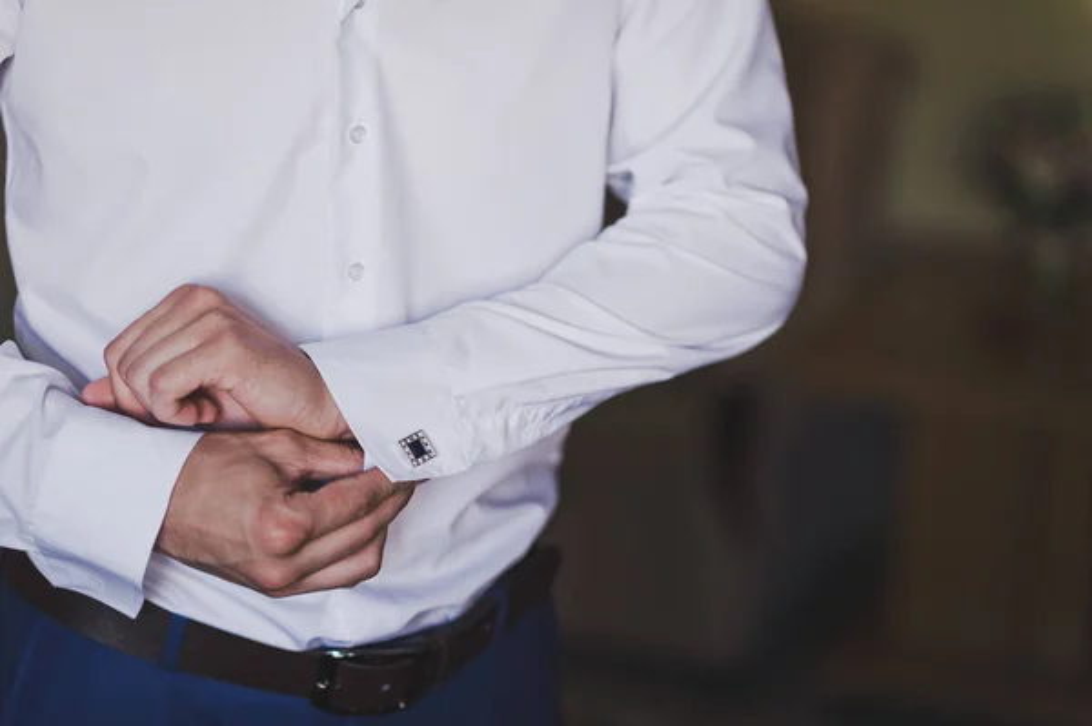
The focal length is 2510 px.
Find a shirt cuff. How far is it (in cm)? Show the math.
Location: (104, 504)
Endpoints: (79, 592), (130, 419)
Size in pixels = √((130 − 79)² + (592 − 419)²) = 180 px
Physical size ≈ 9.5 cm
Depth = focal length × physical size / size in pixels = 2510 × 9.5 / 180 = 132.5 cm
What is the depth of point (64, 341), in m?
1.42
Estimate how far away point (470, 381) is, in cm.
134.9
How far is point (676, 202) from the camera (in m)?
1.42
